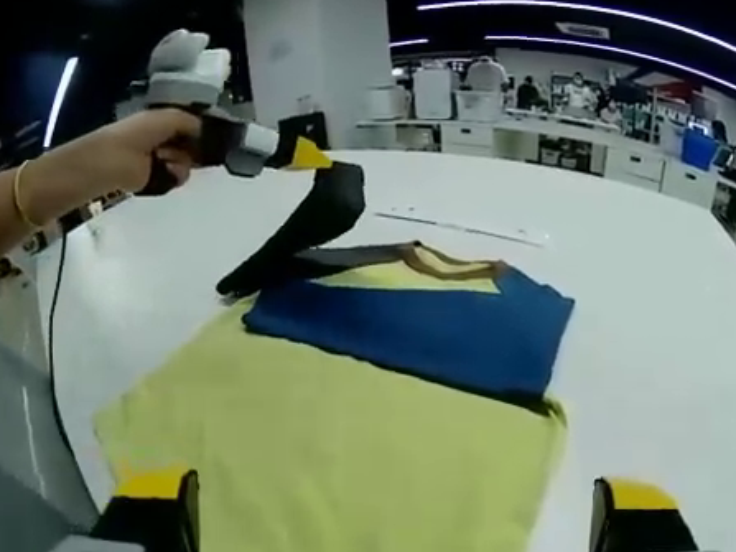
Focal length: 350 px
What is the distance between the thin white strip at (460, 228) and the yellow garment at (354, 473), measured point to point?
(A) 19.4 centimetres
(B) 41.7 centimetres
B
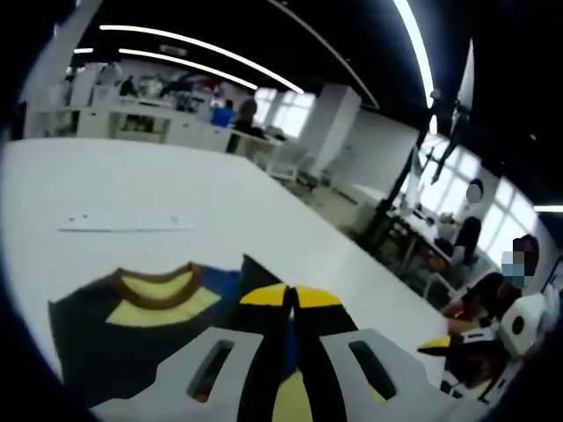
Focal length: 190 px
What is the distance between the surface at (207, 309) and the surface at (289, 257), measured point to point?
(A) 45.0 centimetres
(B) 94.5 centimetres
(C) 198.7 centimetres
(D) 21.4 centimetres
D
